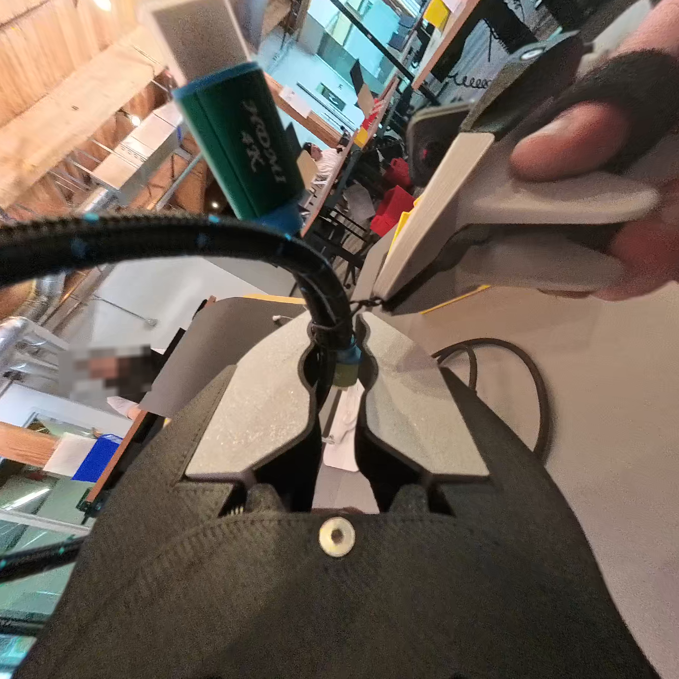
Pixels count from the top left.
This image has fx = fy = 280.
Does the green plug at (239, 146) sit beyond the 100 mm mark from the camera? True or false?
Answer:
False.
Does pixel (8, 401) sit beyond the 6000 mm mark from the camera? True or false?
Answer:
False.
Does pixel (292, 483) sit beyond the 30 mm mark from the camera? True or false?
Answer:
True.
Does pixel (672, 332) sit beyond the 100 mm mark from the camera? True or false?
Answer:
True.
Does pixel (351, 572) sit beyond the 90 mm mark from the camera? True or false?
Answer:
False.
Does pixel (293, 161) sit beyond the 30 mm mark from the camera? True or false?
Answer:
True.
